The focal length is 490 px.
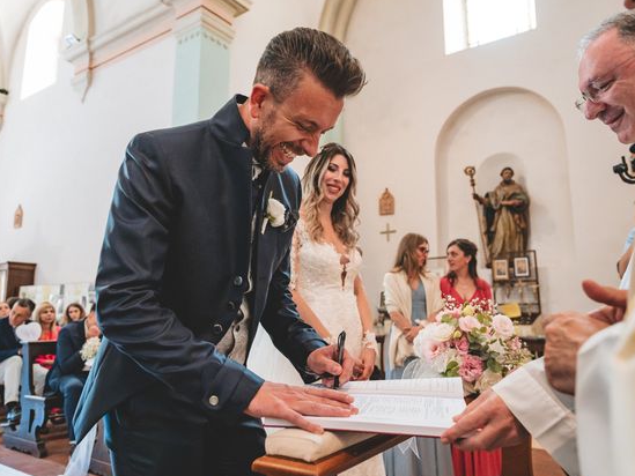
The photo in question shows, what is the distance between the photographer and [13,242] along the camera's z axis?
373 inches

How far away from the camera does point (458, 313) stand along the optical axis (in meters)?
2.51

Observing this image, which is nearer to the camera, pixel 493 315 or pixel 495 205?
pixel 493 315

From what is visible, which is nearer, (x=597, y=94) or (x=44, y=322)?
(x=597, y=94)

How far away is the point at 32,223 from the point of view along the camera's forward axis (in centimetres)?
892

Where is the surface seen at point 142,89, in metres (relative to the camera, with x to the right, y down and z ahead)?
(-2.46, -2.10, 6.88)

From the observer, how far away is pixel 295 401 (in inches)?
40.6

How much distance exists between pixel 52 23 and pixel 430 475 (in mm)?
11517

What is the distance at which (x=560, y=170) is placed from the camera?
6.93 meters

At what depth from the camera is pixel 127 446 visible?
3.79ft

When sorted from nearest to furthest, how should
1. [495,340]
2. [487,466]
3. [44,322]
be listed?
[495,340]
[487,466]
[44,322]

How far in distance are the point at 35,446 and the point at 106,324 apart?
15.1 ft

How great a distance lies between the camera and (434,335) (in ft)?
7.99

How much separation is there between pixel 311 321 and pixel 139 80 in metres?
5.73

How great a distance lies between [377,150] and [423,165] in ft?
2.84

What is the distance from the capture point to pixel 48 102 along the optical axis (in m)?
9.21

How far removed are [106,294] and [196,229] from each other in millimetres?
256

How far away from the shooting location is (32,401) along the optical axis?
490cm

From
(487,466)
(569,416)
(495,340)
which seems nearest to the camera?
(569,416)

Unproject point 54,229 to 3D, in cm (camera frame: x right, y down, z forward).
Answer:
(-445, -15, 826)

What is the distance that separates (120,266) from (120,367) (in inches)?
10.1

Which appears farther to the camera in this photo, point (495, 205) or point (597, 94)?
point (495, 205)

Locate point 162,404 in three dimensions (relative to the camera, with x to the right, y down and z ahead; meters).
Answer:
(-0.37, 0.40, 1.16)
